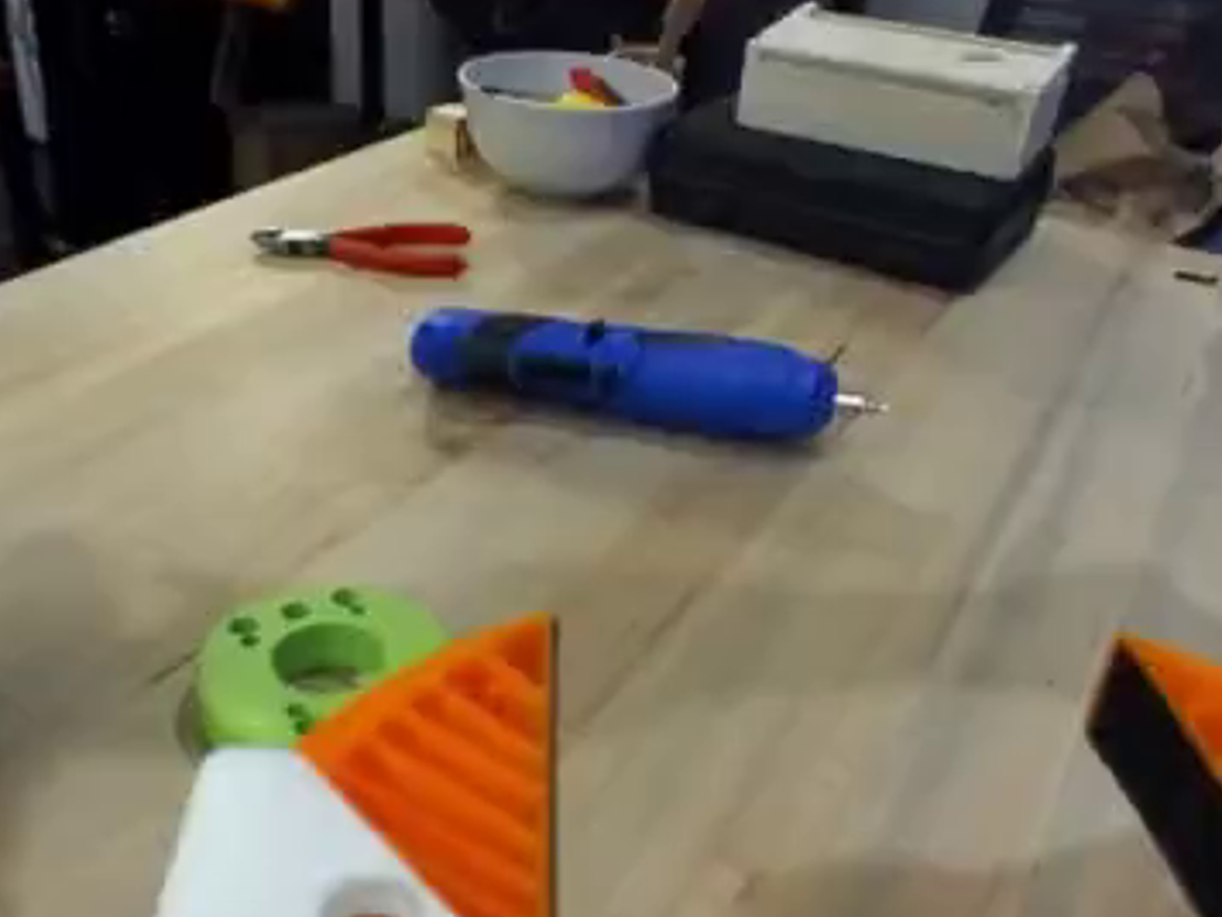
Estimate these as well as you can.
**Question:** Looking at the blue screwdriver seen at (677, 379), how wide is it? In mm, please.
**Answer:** 43 mm

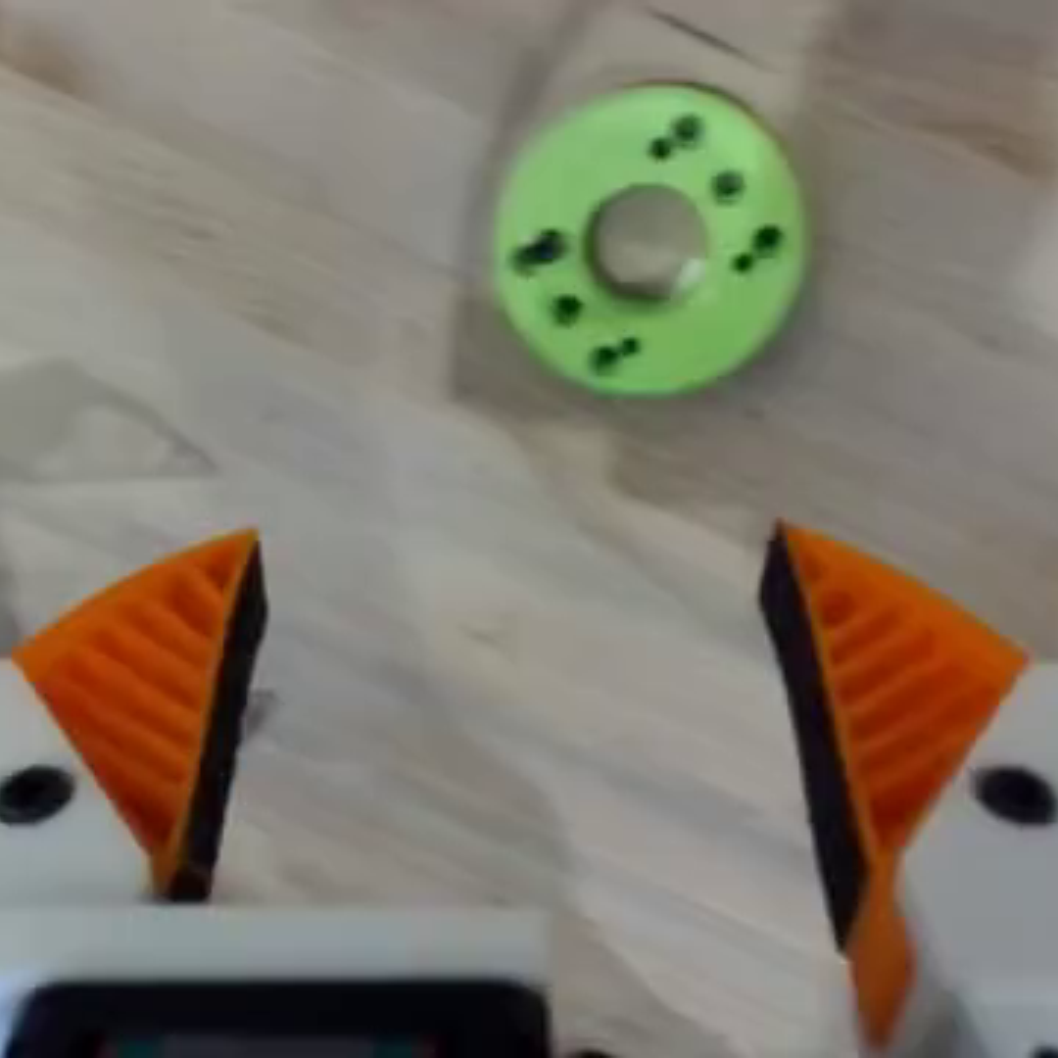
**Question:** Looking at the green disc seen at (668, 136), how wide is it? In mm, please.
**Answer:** 88 mm

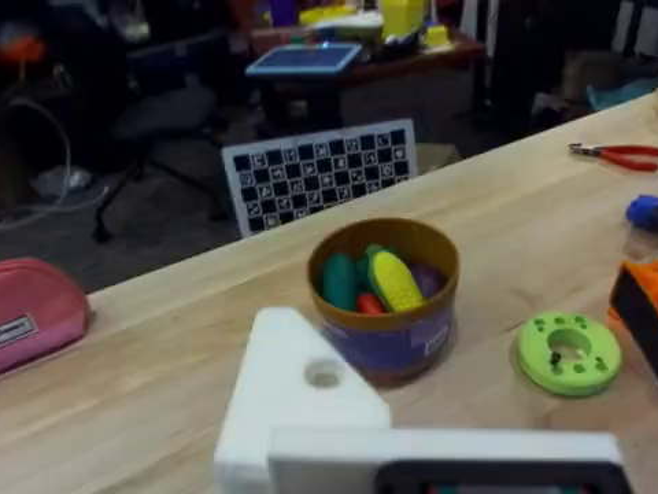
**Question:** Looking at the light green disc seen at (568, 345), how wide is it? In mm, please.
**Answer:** 89 mm

